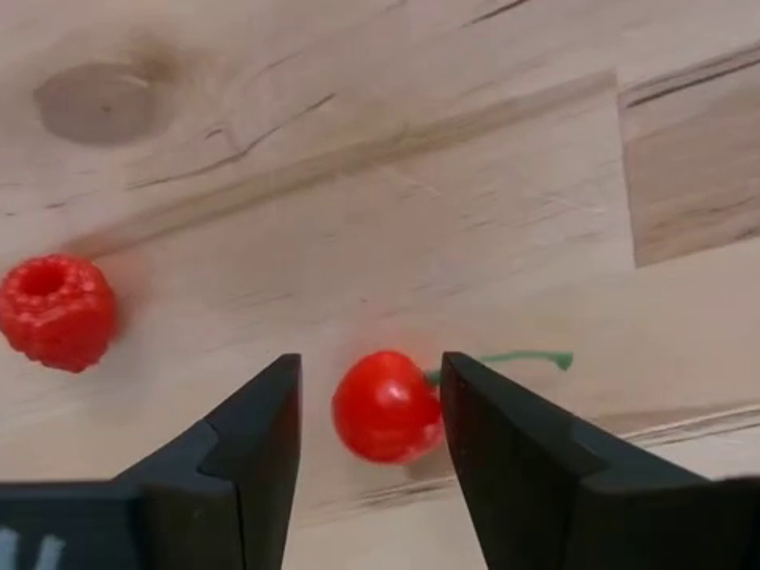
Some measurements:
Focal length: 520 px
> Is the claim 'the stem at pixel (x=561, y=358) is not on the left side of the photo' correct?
yes
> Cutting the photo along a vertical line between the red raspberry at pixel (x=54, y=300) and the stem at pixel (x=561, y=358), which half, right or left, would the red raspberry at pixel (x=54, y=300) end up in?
left
